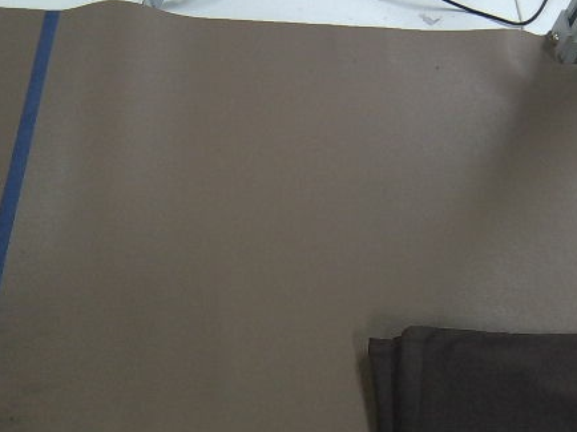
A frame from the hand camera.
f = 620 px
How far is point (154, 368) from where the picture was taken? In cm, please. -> Point (154, 368) sits 34.0 cm from the camera.
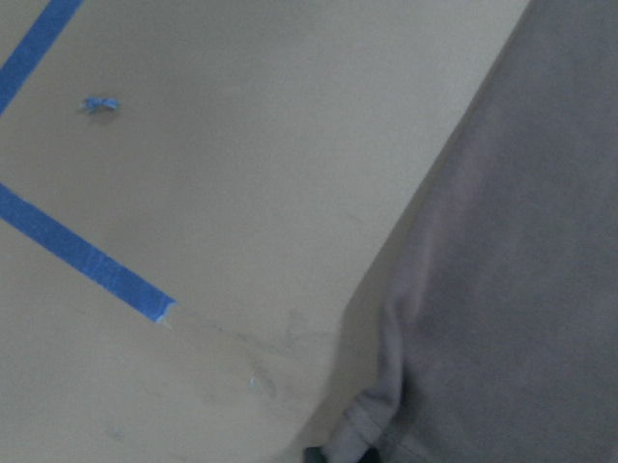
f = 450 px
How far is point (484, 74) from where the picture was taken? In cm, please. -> Point (484, 74) sits 19.1 cm from the camera.
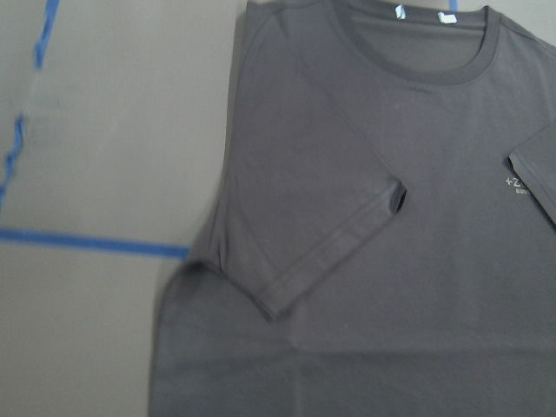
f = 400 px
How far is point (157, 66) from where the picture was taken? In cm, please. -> Point (157, 66) sits 36.5 cm from the camera.
